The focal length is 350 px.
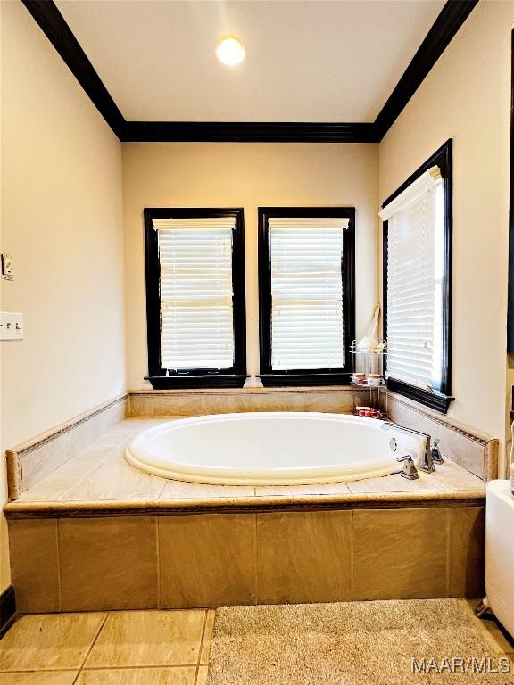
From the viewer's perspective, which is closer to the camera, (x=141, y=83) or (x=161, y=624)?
(x=161, y=624)

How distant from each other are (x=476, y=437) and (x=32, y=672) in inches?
73.7

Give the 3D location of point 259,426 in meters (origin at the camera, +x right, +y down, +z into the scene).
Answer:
(0.02, 0.58, 2.42)

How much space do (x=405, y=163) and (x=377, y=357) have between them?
1315 millimetres

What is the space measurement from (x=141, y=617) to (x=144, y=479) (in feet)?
1.65

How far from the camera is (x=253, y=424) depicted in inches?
95.2

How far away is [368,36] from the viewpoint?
1.76 metres

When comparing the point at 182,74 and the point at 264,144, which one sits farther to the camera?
the point at 264,144

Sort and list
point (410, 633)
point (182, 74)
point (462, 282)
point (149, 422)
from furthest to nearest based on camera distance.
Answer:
point (149, 422)
point (182, 74)
point (462, 282)
point (410, 633)

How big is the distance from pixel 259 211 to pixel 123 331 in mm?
1330

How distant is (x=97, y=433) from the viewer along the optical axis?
84.4 inches

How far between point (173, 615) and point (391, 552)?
0.89 meters

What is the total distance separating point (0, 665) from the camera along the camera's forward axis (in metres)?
1.20

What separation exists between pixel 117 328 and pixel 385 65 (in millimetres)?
2284

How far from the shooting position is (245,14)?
1629mm

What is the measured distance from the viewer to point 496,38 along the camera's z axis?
1412 mm

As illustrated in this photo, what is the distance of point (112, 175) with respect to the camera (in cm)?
243

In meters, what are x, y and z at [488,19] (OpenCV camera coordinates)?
(0.95, -1.32, 1.45)

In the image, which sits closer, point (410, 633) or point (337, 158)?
point (410, 633)

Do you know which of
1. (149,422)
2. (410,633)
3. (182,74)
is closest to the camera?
(410,633)

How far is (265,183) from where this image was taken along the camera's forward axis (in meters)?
2.60

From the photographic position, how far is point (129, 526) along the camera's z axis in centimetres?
139

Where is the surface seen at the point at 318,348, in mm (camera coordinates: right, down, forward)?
(464, 44, 2686)
